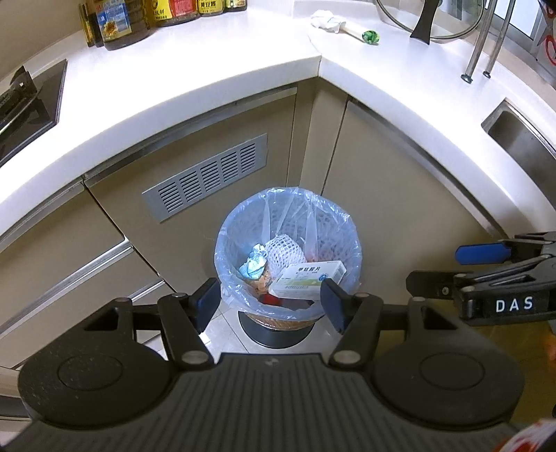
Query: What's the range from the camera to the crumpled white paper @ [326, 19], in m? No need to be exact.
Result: Close to 0.39 m.
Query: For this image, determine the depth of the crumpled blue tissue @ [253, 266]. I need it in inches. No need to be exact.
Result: Around 19 in.
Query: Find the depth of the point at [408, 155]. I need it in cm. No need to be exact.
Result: The point at [408, 155] sits about 32 cm away.
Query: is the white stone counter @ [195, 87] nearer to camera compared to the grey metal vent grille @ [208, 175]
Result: Yes
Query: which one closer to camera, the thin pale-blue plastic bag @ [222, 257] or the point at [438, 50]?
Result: The thin pale-blue plastic bag @ [222, 257] is in front.
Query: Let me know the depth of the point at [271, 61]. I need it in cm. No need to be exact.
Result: About 31 cm.
